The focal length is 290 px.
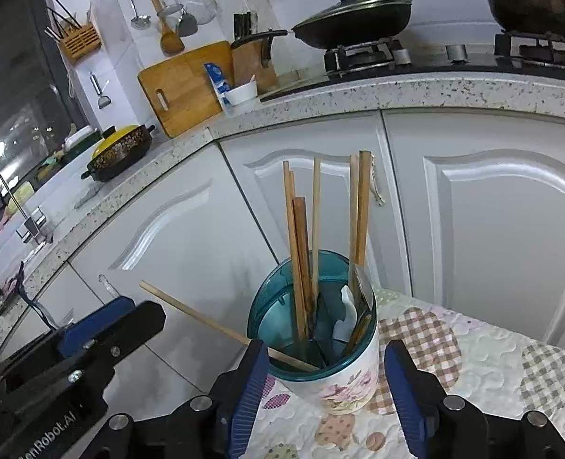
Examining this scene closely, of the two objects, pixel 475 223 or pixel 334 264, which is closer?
pixel 334 264

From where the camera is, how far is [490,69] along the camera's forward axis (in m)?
0.300

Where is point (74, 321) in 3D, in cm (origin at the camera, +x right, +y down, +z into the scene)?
(-46.6, 17.4, 49.3)

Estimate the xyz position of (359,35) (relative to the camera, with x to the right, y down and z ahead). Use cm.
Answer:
(15.5, -46.1, 55.0)

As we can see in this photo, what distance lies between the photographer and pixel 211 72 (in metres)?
0.896

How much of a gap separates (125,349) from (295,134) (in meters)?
0.509

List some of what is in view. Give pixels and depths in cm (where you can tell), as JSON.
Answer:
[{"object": "white spoon", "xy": [348, 312]}, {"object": "quilted patchwork cloth", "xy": [498, 392], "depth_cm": 20.0}]

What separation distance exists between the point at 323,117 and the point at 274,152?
0.550ft

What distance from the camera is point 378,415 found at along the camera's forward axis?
0.244 m

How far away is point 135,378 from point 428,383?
742mm

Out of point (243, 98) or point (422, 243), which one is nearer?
point (422, 243)

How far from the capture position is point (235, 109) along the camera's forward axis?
786 mm

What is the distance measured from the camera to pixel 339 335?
264 mm

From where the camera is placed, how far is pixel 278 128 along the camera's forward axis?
57.0 centimetres

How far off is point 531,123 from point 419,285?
0.435 m

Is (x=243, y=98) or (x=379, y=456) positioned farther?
(x=243, y=98)

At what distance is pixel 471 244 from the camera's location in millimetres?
439

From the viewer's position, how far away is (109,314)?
153 millimetres
